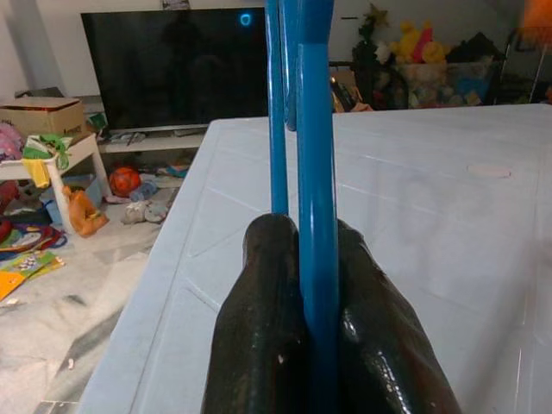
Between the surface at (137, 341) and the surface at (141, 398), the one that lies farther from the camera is the surface at (137, 341).
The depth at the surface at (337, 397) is 61 millimetres.
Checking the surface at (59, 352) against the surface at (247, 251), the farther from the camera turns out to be the surface at (59, 352).
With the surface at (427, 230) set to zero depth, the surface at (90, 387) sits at -132 millimetres.
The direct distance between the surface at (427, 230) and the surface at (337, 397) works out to 269 millimetres.
